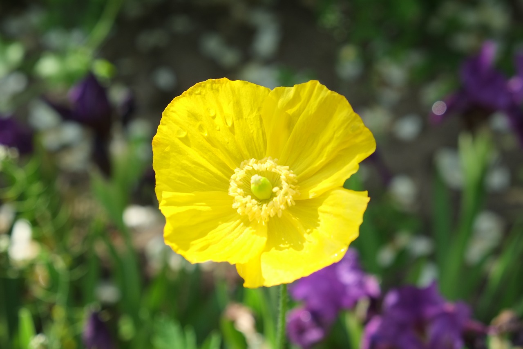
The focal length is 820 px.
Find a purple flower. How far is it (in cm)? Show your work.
Location: (92, 115)
Endpoints: (80, 81), (110, 173)
Apparent size = √((110 - 80)² + (173 - 81)²) = 97 px
Physical size ≈ 4.9 cm
Distance from the camera = focal length × physical size / apparent size = 820 × 4.9 / 97 = 41.4 cm
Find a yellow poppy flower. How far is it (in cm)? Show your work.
Location: (261, 177)
Endpoints: (153, 151), (367, 201)
Apparent size = √((367 - 153)² + (201 - 151)²) = 220 px
Physical size ≈ 7.2 cm
Distance from the camera = focal length × physical size / apparent size = 820 × 7.2 / 220 = 26.8 cm
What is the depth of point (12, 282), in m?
0.442
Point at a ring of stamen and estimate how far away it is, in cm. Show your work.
Location: (251, 200)
Endpoints: (229, 192), (297, 185)
Apparent size = √((297 - 229)² + (192 - 185)²) = 68 px
Physical size ≈ 2.3 cm
Distance from the camera = focal length × physical size / apparent size = 820 × 2.3 / 68 = 27.7 cm
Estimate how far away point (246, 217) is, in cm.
27.4
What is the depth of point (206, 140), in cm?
27.3
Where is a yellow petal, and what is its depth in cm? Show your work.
Location: (306, 238)
Endpoints: (244, 284), (366, 195)
Apparent size = √((366 - 244)² + (284 - 195)²) = 151 px
Physical size ≈ 4.7 cm
Distance from the camera = focal length × physical size / apparent size = 820 × 4.7 / 151 = 25.5 cm
